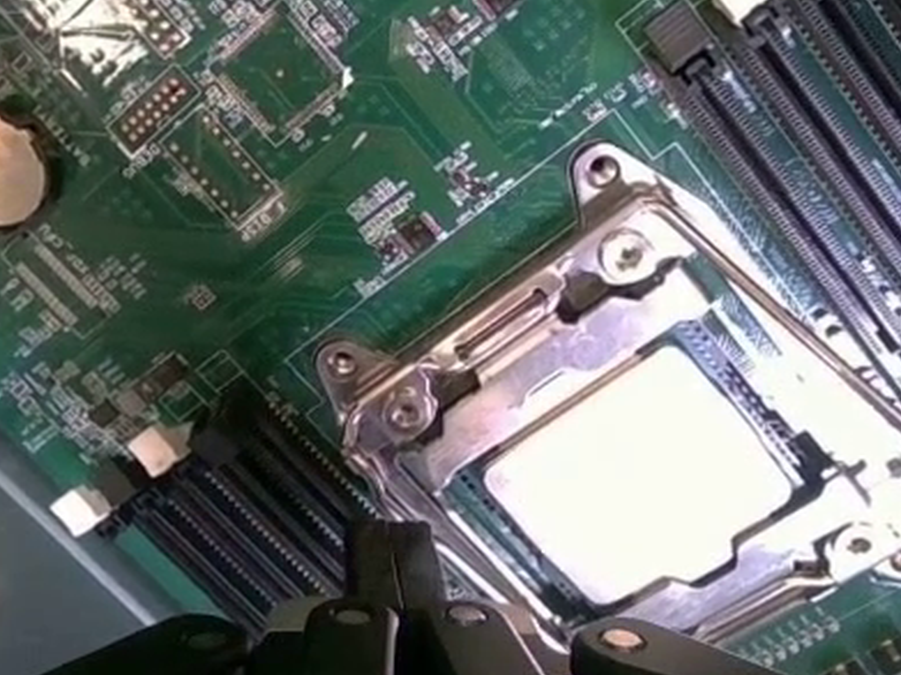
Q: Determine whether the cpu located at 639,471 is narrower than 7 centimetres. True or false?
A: true
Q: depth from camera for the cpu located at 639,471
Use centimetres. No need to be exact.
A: I'd say 16 centimetres.
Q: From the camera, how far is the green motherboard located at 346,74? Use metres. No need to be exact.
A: Roughly 0.15 metres from the viewpoint.
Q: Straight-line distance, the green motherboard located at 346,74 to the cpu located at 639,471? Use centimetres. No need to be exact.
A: About 8 centimetres.
